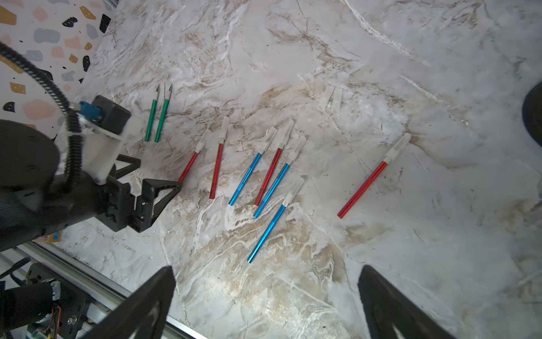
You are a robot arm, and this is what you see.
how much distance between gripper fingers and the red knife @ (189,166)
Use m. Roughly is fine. 0.31 metres
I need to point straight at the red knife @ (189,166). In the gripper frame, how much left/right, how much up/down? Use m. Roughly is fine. left: 0.15 metres, then down: 0.07 metres
